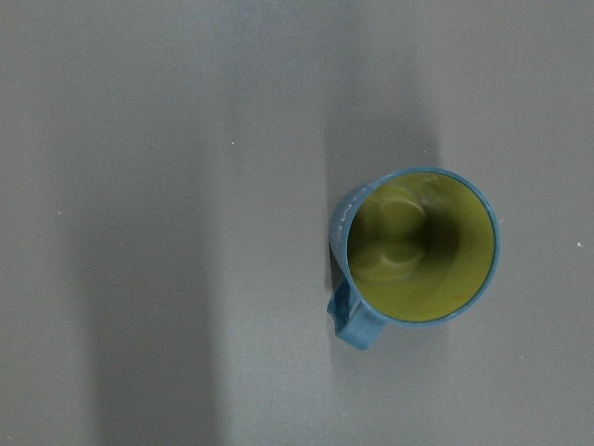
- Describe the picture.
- A blue mug with a yellow-green inside sits on a plain grey surface, seen from above.
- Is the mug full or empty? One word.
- Empty
- Find the distance between point x=176, y=210 and the camera. Round it.
- Roughly 0.32 meters from the viewpoint.
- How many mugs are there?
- There is one mug.
